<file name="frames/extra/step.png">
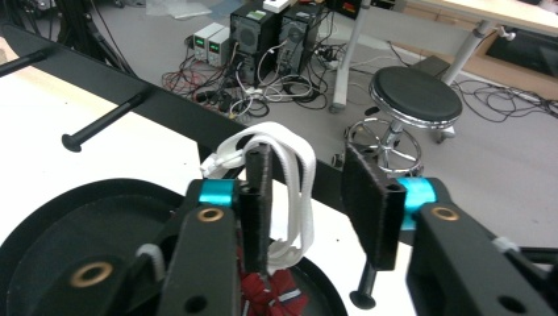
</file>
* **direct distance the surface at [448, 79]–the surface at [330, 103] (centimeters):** 67
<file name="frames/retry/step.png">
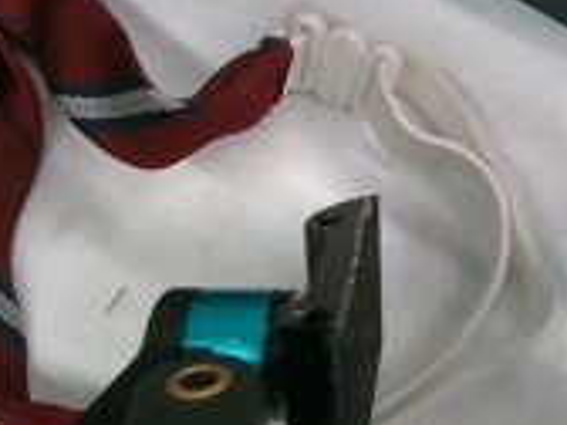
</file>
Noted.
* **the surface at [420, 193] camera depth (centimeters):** 12
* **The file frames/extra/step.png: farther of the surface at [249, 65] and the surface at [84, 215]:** surface at [249, 65]
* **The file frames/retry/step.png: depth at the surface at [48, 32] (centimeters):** 12
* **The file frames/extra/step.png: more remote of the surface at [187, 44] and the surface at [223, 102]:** surface at [187, 44]
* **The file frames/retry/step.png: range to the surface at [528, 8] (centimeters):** 12
